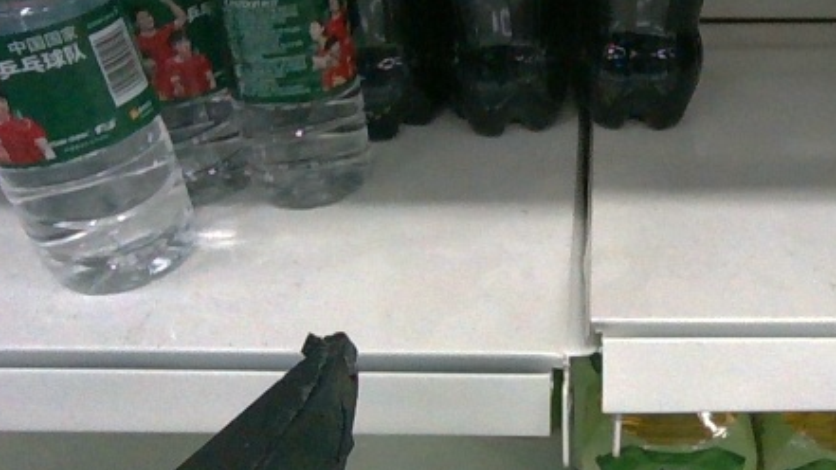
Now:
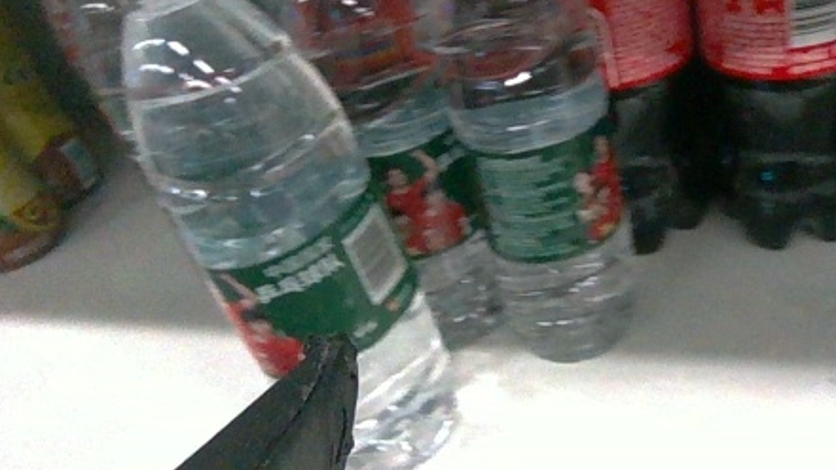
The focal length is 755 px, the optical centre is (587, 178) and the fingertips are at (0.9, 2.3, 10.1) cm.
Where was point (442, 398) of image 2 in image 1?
[182, 230]
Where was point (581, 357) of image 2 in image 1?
[314, 204]
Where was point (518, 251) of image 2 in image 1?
[257, 91]
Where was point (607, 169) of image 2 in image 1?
[339, 26]
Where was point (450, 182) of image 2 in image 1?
[197, 35]
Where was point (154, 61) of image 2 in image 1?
out of view
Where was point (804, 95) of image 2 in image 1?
out of view
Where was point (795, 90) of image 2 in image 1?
out of view
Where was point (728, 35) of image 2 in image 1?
out of view
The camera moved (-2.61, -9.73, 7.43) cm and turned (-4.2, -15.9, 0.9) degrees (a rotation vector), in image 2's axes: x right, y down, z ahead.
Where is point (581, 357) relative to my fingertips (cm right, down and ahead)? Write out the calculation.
Match in image 1: (314, 204)
Lens distortion: small
Corrected for the turn = (314, 204) rotated by (4.2, 15.9, -0.9) degrees = (535, 151)
Shift in y = 151 - 357 = -206 px
Pixels from centre = 151 - 178 = -27 px
Depth = (focal length * move down - pixels from centre * move ahead) / shift = (755 * (-9.73) - (-27) * 7.43) / (-206) = (-7346.15 - (-200.61)) / (-206) = -7145.54 / (-206) = 34.7 cm
Right of the camera = (x - centre x) * depth / focal length = (581 - 587) * 34.7 / 755 = -0.3 cm
Down from the camera = (y - centre y) * depth / focal length = (357 - 178) * 34.7 / 755 = 8.2 cm
From the fingertips = (right, down, depth) - fingertips = (-0.3, 8.2, 34.7) - (0.9, 2.3, 10.1) = (-1.2, 5.9, 24.6) cm
Is that point where the fingertips would close? no
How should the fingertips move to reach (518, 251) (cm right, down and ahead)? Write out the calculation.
Match in image 1: (257, 91)
Lens distortion: small
Corrected for the turn = (257, 91) rotated by (4.2, 15.9, -0.9) degrees = (481, 46)
Shift in y = 46 - 251 = -205 px
Pixels from centre = 46 - 178 = -132 px
Depth = (focal length * move down - pixels from centre * move ahead) / shift = (755 * (-9.73) - (-132) * 7.43) / (-205) = (-7346.15 - (-980.76)) / (-205) = -6365.39 / (-205) = 31.1 cm
Right of the camera = (x - centre x) * depth / focal length = (518 - 587) * 31.1 / 755 = -2.8 cm
Down from the camera = (y - centre y) * depth / focal length = (251 - 178) * 31.1 / 755 = 3.0 cm
From the fingertips = (right, down, depth) - fingertips = (-2.8, 3.0, 31.1) - (0.9, 2.3, 10.1) = (-3.7, 0.7, 21.0) cm
Is that point where the fingertips would close? no
